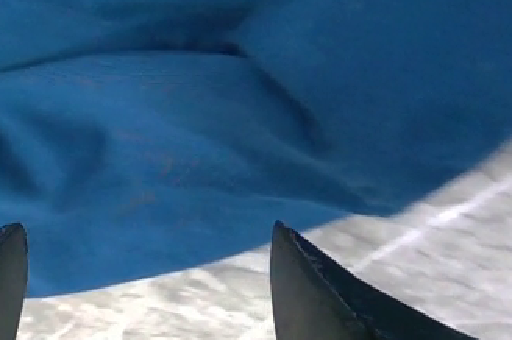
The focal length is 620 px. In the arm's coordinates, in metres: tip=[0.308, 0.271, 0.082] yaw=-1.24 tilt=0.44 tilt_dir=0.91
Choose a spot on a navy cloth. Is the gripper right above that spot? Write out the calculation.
Navy cloth: at (205, 17)
Going straight down, the gripper lands at: (193, 142)
Error right in the picture ≈ 0.002 m
Error up in the picture ≈ 0.040 m
Picture right, in the arm's axes = (cos(yaw), sin(yaw)) = (cos(-1.24), sin(-1.24)) = (0.325, -0.946)
Picture up, in the arm's axes = (-sin(yaw), cos(yaw)) = (0.946, 0.325)
Move = error right · picture right + error up · picture up = 0.002 · (0.325, -0.946) + 0.040 · (0.946, 0.325) = (0.038, 0.011) m
Target = tip + move = (0.308, 0.271) + (0.038, 0.011) = (0.346, 0.282) m
Distance to move = √(0.038² + 0.011²) = 0.040 m
Lined up (within 0.02 m)? 0.040 ≥ 0.02, so no
